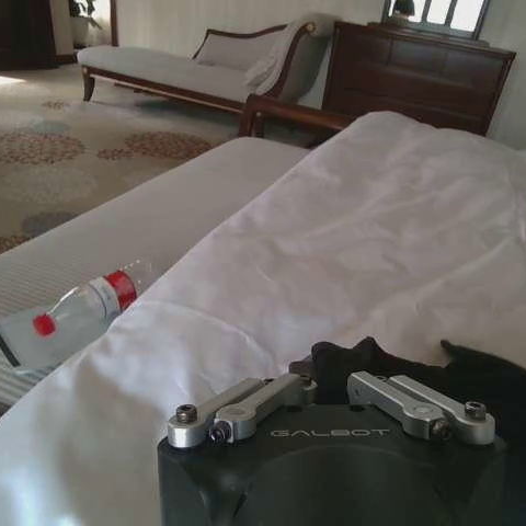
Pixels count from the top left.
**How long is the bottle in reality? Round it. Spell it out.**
Twenty centimetres

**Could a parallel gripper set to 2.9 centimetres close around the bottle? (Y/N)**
N

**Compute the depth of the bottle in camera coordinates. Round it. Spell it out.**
Sixty-seven centimetres

